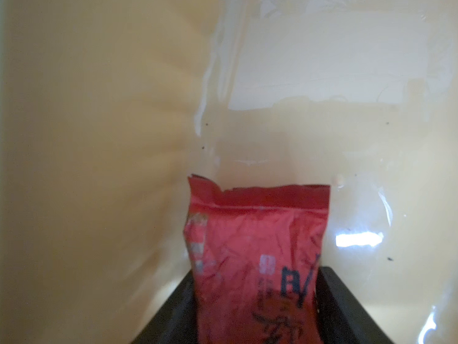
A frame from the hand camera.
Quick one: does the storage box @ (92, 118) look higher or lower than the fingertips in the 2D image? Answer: higher
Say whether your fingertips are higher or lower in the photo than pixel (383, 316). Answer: higher
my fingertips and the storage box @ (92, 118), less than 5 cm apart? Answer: no
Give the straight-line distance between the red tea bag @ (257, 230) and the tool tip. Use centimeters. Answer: 4.0
